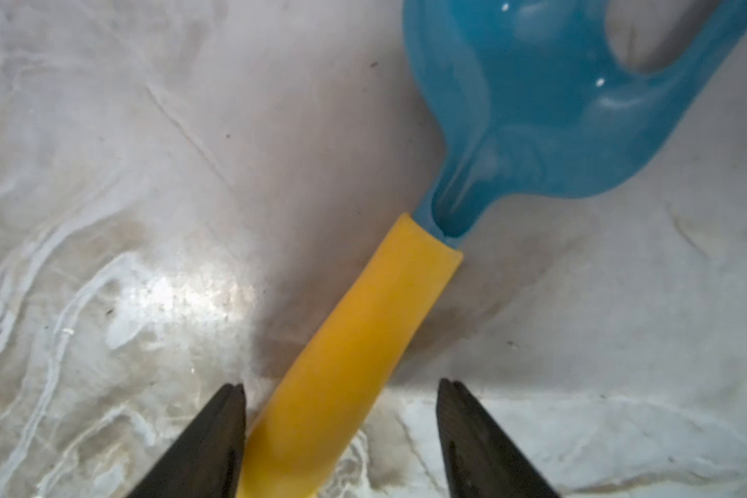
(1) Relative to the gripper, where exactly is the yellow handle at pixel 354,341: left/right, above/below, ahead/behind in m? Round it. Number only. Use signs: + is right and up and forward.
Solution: (+0.00, +0.02, +0.00)
